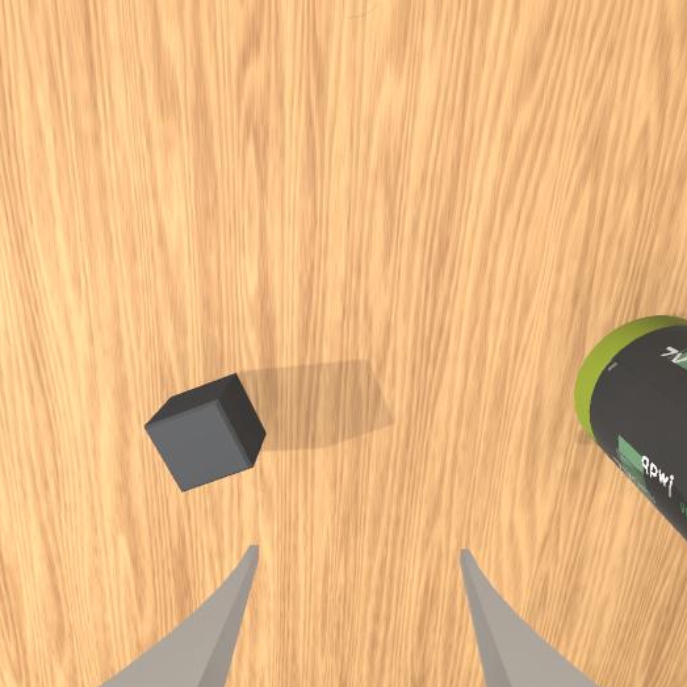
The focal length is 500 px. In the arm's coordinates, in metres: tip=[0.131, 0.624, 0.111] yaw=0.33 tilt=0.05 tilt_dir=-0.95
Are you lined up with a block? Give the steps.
Block: pixel (208, 432)
Spot straight below the gripper: (360, 454)
Offset right in the picture ~ -0.054 m
Offset up in the picture ~ 0.024 m
Picture right, in the arm's axes = (cos(yaw), sin(yaw)) = (cos(0.33), sin(0.33)) = (0.946, 0.324)
Picture up, in the arm's axes = (-sin(yaw), cos(yaw)) = (-0.324, 0.946)
Move = offset right * picture right + offset up * picture up = -0.054 * (0.946, 0.324) + 0.024 * (-0.324, 0.946) = (-0.059, 0.005) m
Goal = tip + move = (0.131, 0.624) + (-0.059, 0.005) = (0.072, 0.629) m
Length of the move = sqrt((-0.059)**2 + 0.005**2) = 0.059 m
Lined up (within 0.02 m)? 0.059 >= 0.02, so no
